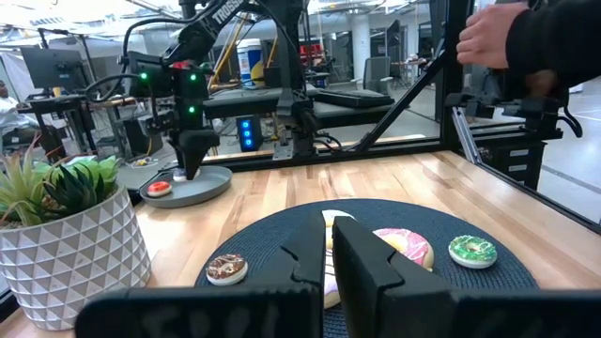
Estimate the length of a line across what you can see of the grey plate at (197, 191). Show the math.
True span ≈ 19.0 cm
Edges: (141, 194), (230, 180)
Apparent span = √((230 - 141)² + (194 - 180)²) = 90 px
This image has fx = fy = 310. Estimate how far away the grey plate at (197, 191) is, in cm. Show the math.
Distance from the camera = focal length × true span / apparent span = 310 × 19.0 / 90 = 65.4 cm
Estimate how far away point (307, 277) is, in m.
0.061
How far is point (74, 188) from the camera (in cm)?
33.9
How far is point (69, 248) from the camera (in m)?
0.306
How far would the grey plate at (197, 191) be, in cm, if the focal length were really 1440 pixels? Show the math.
Distance from the camera = focal length × true span / apparent span = 1440 × 19.0 / 90 = 304.0 cm
